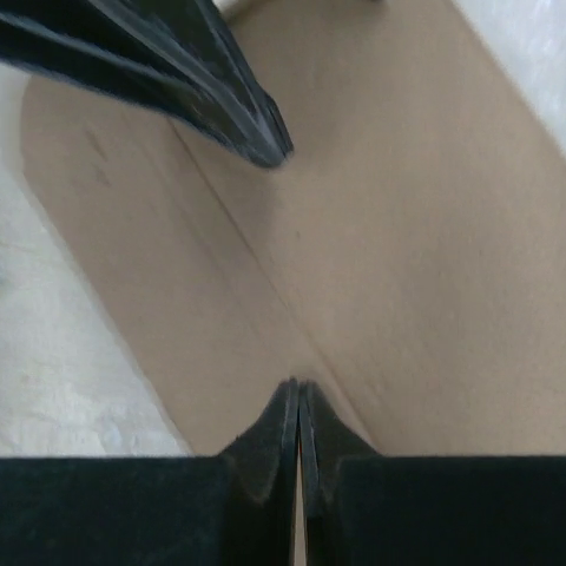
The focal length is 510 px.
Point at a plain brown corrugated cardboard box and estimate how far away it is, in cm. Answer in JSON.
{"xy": [409, 270], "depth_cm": 15.5}
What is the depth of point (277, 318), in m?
0.17
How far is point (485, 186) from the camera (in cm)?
15.3
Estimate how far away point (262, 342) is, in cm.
16.6
